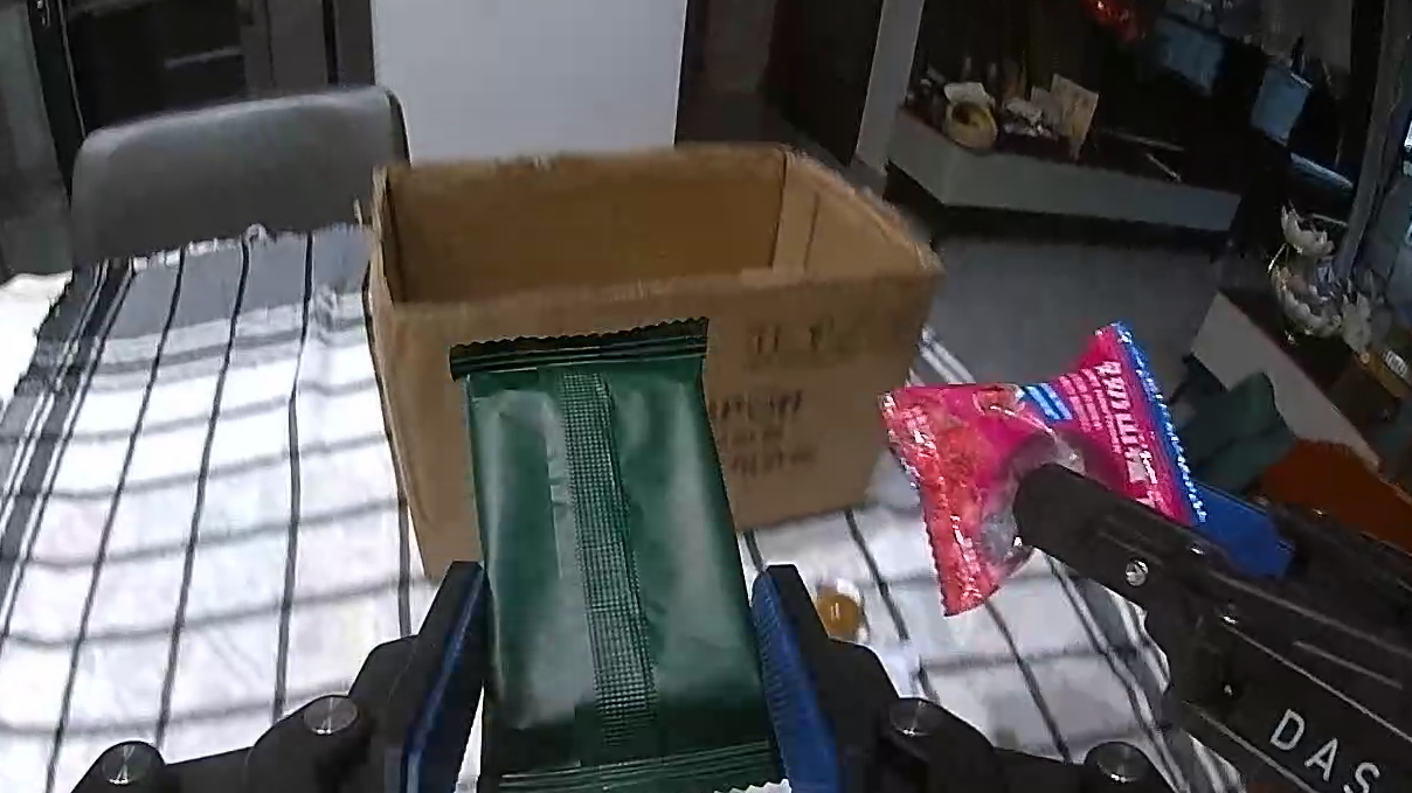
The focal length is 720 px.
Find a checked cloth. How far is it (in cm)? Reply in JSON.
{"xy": [185, 552], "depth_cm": 33.1}
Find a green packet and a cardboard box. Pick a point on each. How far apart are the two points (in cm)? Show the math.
Green packet: pixel (627, 663), depth ≈ 10.7 cm
Cardboard box: pixel (808, 284), depth ≈ 27.0 cm
Offset in the image plane ≈ 11.2 cm
Depth offset = 27.0 - 10.7 = 16.3 cm
Straight-line distance = sqrt(offset in the image plane^2 + depth offset^2) = sqrt(11.2^2 + 16.3^2) = 19.8 cm
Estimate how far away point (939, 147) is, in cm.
208.2
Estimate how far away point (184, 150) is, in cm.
58.3
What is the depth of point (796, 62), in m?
3.047
